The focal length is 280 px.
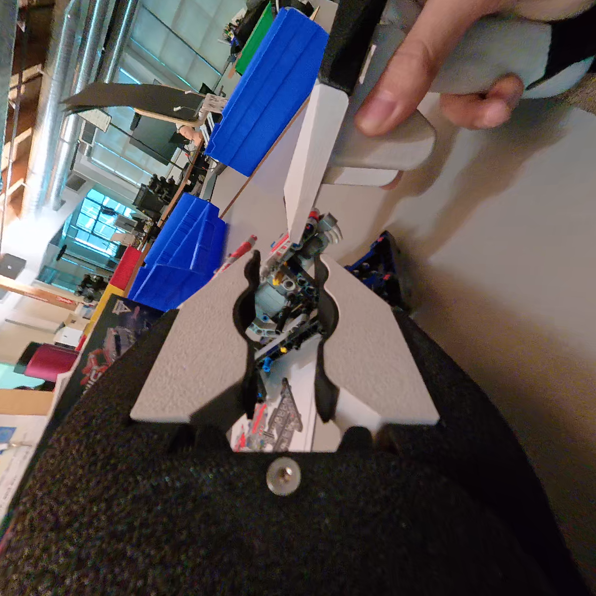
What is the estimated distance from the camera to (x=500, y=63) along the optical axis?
12.6 centimetres

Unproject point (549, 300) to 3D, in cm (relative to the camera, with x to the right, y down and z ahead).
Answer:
(10.6, 0.0, 12.5)

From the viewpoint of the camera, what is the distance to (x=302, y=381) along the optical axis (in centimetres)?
22.4

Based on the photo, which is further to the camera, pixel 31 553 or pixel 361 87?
pixel 361 87

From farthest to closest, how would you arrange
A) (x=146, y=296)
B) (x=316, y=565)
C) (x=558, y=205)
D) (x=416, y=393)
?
(x=146, y=296) → (x=558, y=205) → (x=416, y=393) → (x=316, y=565)

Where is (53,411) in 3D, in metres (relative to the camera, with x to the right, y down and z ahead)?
(-0.244, 0.112, 0.273)

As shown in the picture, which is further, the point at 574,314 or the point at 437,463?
the point at 574,314

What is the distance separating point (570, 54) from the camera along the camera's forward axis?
125mm

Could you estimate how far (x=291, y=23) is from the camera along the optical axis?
0.422 metres

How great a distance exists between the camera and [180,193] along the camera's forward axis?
116.68 inches

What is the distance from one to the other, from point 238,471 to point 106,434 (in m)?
0.031

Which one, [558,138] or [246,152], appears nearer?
[558,138]

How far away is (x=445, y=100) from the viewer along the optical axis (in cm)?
15.0

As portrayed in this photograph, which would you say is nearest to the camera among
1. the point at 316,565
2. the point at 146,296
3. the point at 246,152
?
the point at 316,565

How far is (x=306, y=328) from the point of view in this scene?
174 millimetres

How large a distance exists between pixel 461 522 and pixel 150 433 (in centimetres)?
6.0

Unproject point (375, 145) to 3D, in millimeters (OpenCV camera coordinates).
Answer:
(33, -68, 122)

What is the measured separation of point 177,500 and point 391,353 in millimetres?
60

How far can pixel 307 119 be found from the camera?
0.115 m

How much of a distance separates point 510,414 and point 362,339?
83mm

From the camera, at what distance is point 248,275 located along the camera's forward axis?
115 mm

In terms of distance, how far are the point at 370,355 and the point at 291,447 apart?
0.157 meters
